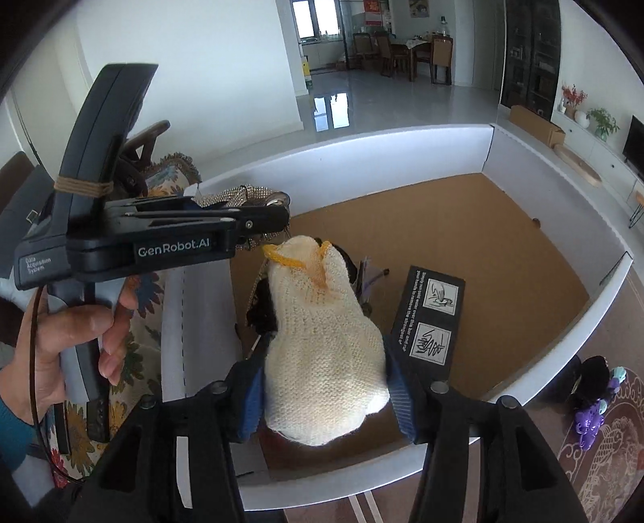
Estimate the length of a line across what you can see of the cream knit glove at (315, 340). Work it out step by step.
Actual size ≈ 5.0 cm
Opposite edges: (270, 341), (382, 340)
Size in the image = √((382 - 270)² + (341 - 340)²) = 112 px
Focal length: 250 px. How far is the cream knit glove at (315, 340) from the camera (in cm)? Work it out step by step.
Distance = focal length × actual size / size in the image = 250 × 5.0 / 112 = 11.2 cm
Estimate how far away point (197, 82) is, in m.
1.092
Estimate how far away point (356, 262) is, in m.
0.271
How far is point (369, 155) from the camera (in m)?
0.292
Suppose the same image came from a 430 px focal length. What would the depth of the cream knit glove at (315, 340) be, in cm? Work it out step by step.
Distance = focal length × actual size / size in the image = 430 × 5.0 / 112 = 19.2 cm
